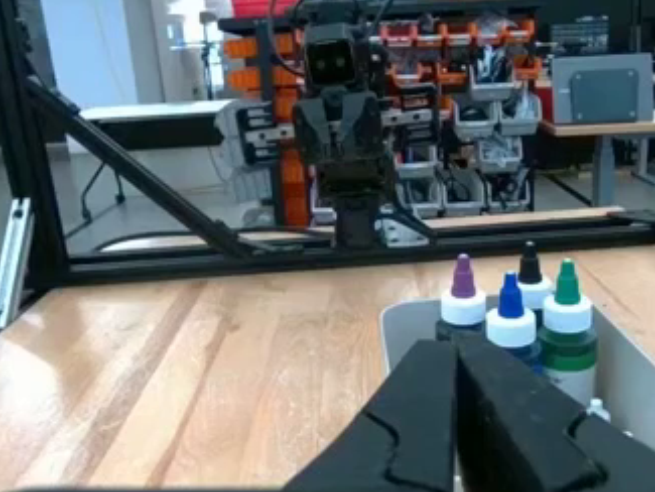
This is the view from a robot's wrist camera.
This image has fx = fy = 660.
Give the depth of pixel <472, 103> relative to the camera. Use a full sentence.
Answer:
Measured from the camera, pixel <472, 103> is 220.8 centimetres away.
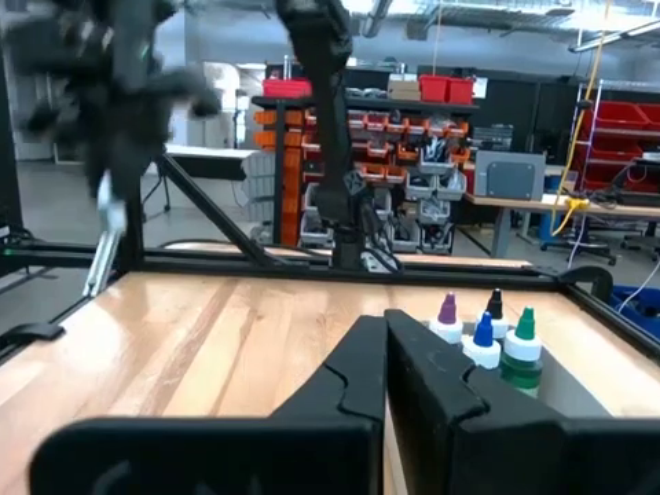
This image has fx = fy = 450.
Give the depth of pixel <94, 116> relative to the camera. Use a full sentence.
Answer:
Measured from the camera, pixel <94, 116> is 35.9 centimetres away.
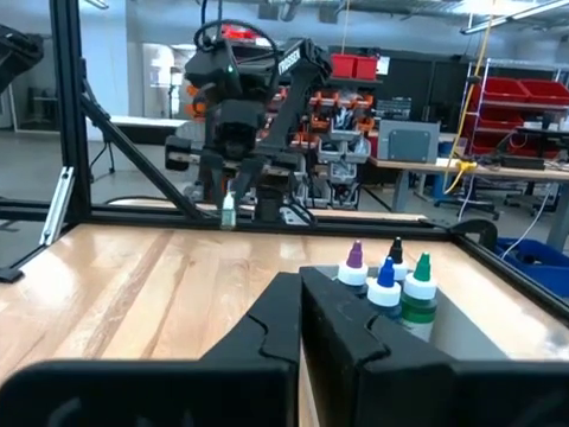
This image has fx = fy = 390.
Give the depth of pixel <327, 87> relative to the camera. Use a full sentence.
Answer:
Measured from the camera, pixel <327, 87> is 221.6 centimetres away.
